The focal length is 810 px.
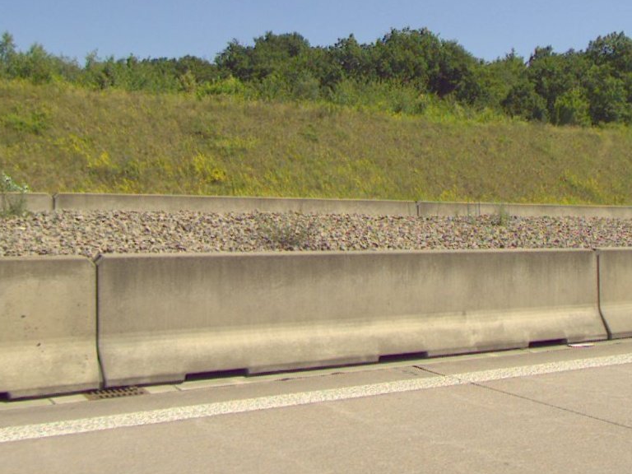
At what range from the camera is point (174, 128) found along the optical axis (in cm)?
3642

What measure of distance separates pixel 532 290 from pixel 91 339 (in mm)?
4994

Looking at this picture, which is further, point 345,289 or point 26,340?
point 345,289

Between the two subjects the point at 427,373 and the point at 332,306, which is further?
the point at 332,306

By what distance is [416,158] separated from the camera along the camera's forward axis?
42.4 m

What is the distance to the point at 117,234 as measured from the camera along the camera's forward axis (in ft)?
28.3

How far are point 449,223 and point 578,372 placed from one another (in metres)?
4.92

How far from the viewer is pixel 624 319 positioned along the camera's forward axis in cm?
984

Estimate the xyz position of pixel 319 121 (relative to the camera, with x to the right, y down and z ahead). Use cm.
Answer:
(15, -579, 4204)

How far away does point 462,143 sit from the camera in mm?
46035

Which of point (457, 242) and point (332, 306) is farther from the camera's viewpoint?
point (457, 242)

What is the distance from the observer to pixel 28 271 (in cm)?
622

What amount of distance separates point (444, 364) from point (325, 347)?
3.61 feet

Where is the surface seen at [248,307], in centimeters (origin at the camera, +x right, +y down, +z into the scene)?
(-60, 60, 726)

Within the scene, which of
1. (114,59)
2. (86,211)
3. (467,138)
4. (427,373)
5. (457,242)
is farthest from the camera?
(114,59)

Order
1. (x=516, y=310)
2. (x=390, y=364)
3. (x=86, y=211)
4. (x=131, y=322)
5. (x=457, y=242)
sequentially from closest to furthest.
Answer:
(x=131, y=322), (x=390, y=364), (x=516, y=310), (x=86, y=211), (x=457, y=242)

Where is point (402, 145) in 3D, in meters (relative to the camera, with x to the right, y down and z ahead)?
(4.61, -4.74, 43.35)

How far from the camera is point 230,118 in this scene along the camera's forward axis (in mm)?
39110

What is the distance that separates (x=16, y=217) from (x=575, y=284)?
6.42 metres

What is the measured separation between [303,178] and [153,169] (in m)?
7.12

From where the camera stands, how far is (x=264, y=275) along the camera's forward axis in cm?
735

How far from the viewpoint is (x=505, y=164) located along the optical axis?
46019 millimetres

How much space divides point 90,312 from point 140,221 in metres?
2.94
